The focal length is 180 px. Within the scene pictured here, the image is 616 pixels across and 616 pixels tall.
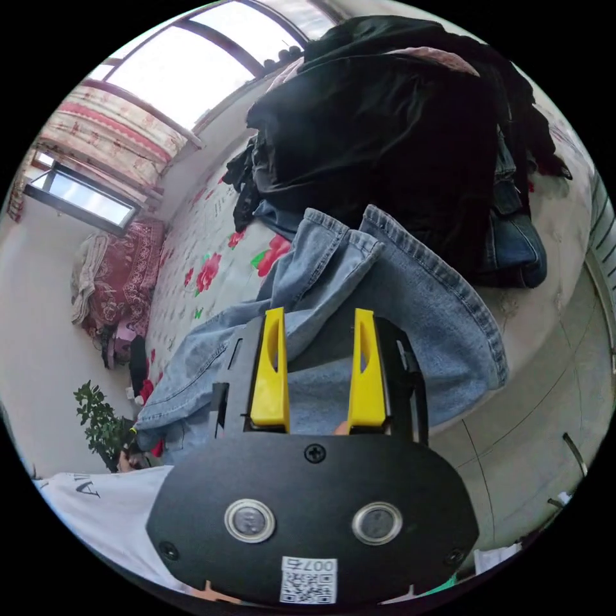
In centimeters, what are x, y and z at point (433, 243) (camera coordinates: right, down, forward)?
(12.4, -7.1, 14.5)

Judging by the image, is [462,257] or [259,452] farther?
[462,257]

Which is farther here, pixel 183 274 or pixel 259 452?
pixel 183 274

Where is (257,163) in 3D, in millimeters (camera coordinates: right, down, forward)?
(-126, -375, 341)

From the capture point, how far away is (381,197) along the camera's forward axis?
180mm

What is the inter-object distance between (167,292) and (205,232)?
1.278 feet

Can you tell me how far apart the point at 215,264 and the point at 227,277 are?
11.2cm

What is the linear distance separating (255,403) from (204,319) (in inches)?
18.50

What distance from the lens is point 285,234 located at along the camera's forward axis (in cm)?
34.1

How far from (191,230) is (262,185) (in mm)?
752

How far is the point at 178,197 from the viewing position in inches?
45.91

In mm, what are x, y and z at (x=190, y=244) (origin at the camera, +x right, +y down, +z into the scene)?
(-582, -349, 735)

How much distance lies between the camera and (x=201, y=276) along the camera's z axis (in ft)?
1.765

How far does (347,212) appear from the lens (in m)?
0.225

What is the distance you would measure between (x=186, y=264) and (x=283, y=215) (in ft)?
1.987

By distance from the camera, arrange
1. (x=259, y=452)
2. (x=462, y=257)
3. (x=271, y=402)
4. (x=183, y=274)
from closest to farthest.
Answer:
(x=259, y=452), (x=271, y=402), (x=462, y=257), (x=183, y=274)

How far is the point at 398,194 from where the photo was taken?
16.0cm

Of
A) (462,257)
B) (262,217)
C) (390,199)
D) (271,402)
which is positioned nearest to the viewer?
(271,402)

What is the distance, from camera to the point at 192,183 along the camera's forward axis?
3.712 ft

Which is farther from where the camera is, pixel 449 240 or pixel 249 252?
pixel 249 252

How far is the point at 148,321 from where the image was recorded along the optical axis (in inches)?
35.42

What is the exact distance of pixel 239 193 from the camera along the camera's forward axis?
53.2 centimetres

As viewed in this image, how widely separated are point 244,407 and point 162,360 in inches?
31.85
